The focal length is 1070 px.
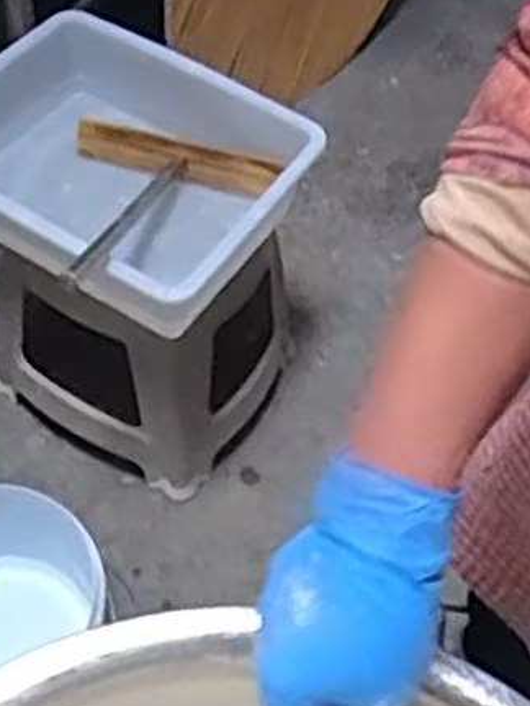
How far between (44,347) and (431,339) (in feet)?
3.01

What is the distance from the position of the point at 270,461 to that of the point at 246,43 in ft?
2.04

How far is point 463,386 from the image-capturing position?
1.414ft

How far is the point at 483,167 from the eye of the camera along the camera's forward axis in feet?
1.39

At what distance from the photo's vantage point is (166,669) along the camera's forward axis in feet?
2.25

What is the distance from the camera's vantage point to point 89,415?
1311mm

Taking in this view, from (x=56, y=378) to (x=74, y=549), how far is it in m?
0.24

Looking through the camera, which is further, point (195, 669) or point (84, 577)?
point (84, 577)

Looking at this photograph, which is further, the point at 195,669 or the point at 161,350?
the point at 161,350

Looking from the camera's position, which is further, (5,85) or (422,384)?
(5,85)

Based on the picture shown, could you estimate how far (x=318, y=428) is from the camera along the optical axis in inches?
55.17

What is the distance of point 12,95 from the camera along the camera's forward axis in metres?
1.16

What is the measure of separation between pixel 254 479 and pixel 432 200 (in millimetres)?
939

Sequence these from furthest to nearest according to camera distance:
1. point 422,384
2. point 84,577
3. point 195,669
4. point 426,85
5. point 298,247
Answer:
point 426,85 > point 298,247 > point 84,577 > point 195,669 > point 422,384

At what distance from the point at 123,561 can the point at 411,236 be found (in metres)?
0.69

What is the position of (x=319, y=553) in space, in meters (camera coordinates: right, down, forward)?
(0.022, 0.079, 0.449)

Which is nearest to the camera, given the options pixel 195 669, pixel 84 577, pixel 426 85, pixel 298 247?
pixel 195 669

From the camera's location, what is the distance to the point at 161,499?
4.391ft

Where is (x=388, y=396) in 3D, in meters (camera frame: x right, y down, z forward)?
(0.052, 0.017, 0.455)

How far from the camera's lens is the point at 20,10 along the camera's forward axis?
1157mm

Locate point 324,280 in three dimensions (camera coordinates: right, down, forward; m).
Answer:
(0.084, -0.103, 1.511)

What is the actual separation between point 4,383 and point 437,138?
2.691 feet

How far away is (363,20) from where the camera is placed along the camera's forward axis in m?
1.78
